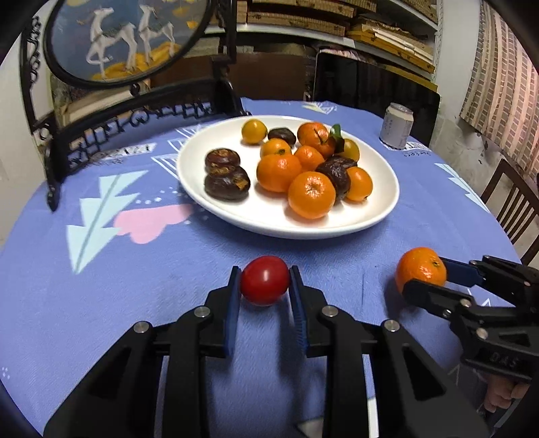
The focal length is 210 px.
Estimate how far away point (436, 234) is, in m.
0.192
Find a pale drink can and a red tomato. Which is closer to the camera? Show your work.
Pale drink can: pixel (398, 124), depth ≈ 32.4 cm
Red tomato: pixel (264, 280), depth ≈ 10.8 cm
Comparison: 10.8 < 32.4
Answer: red tomato
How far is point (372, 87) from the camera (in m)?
0.851
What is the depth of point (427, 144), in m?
1.093
